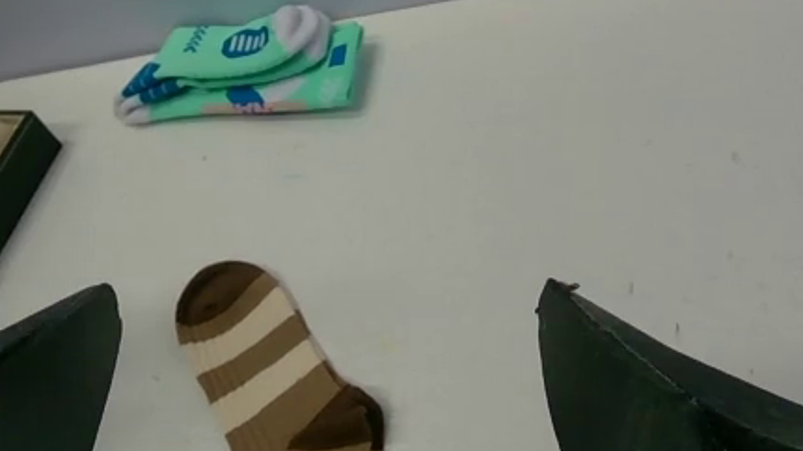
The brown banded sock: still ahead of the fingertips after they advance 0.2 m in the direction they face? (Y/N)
N.
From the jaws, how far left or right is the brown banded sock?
Left 0.023 m.
